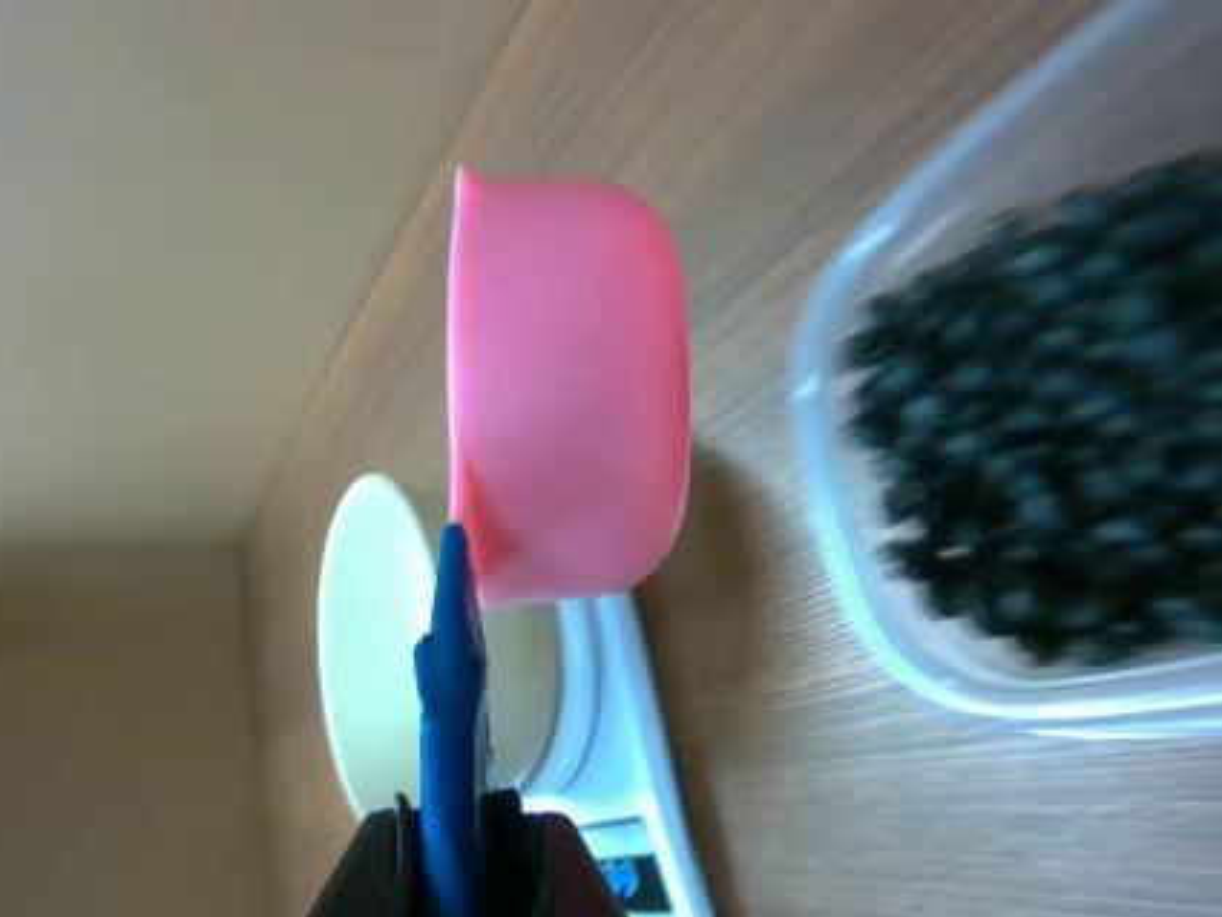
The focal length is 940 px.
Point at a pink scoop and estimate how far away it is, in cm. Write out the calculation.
Pixel: (564, 283)
Opposite edges: (569, 182), (569, 596)
Span in pixels = 596 - 182 = 414 px
True span: about 6.1 cm
Depth = focal length * true span / span in pixels = 940 * 6.1 / 414 = 13.9 cm
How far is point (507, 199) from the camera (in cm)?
13.7
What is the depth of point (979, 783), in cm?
26.6
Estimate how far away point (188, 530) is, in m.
1.14
